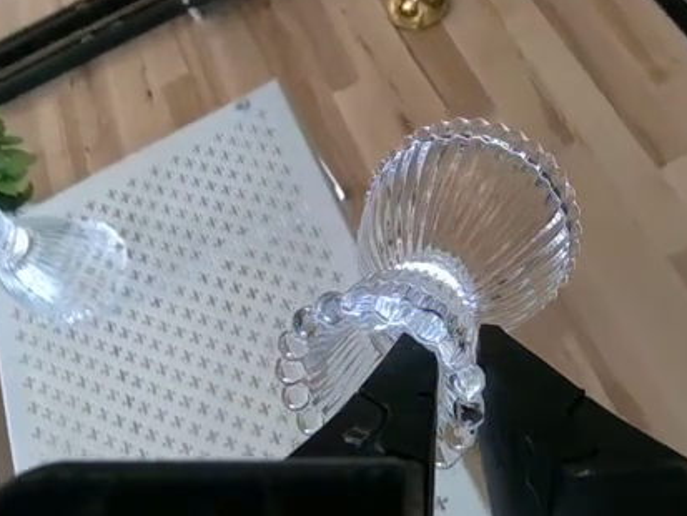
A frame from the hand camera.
The z-distance from the camera to the point at (54,192) is 61.3 cm.
The 3D distance between the point at (160,217) and the point at (581,272) comes to 31.6 cm.
Measured in 3D, the distance from the point at (260,62) to the point at (54,192) is 26.1 cm.
In camera coordinates, the point at (260,298) has a depth of 31.6 cm.
The point at (182,190) is at a depth of 35.9 cm.
Comparing the point at (165,387) and the point at (581,272), the more distant object is the point at (581,272).
